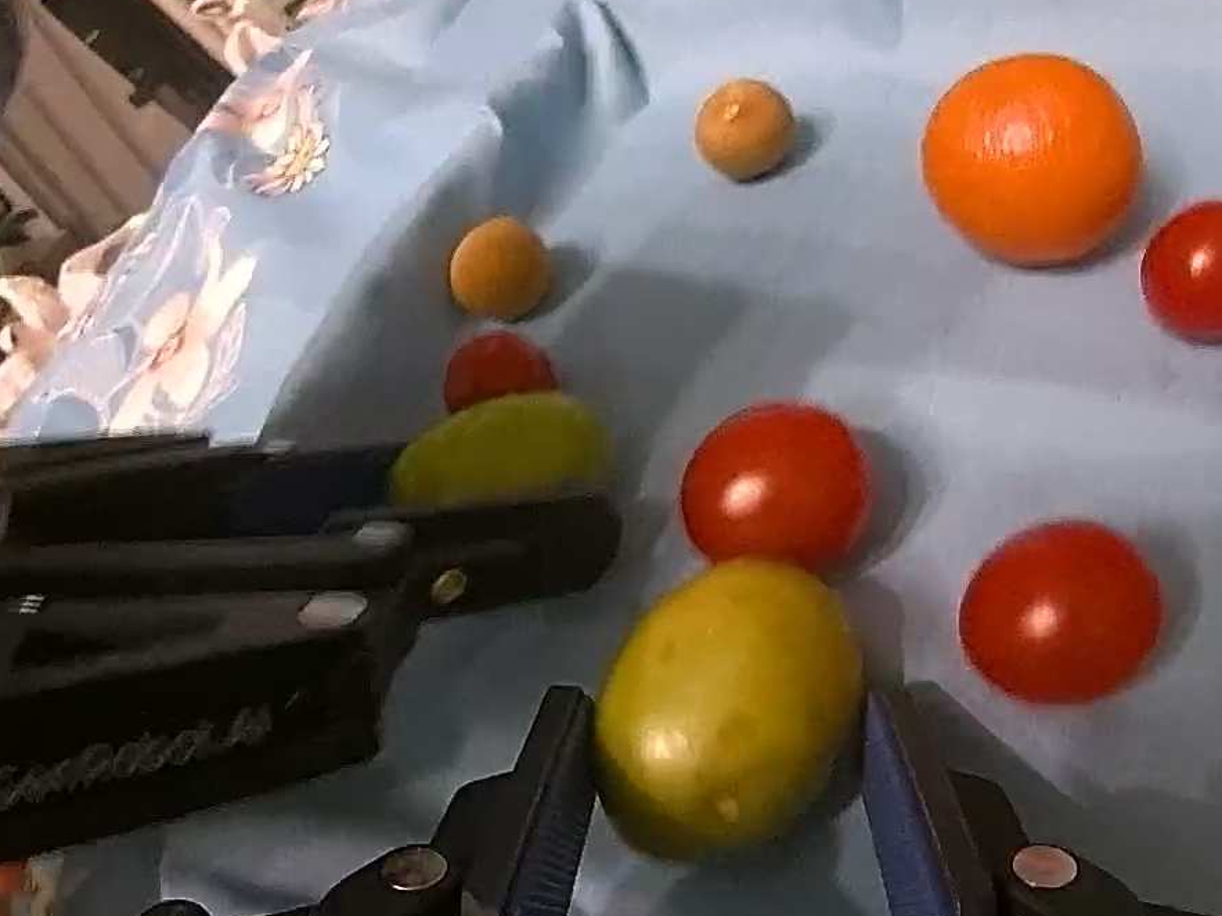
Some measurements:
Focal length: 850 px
**Question:** Tapping the smooth oval yellow-green fruit seen at (735, 687) on its right side as the camera sees it: will that move the smooth oval yellow-green fruit seen at (735, 687) away from the yellow fruit seen at (497, 274)?
A) no
B) yes
**Answer:** A

**Question:** If this scene were split into depth-ordered layers for compositing, would the layer for the smooth oval yellow-green fruit seen at (735, 687) sit above the layer for the yellow fruit seen at (497, 274)?
A) yes
B) no
**Answer:** A

**Question:** Always grabbing the rightmost remaining item in view, which of the yellow fruit seen at (497, 274) or the smooth oval yellow-green fruit seen at (735, 687) gets picked second?
A) the yellow fruit
B) the smooth oval yellow-green fruit
**Answer:** A

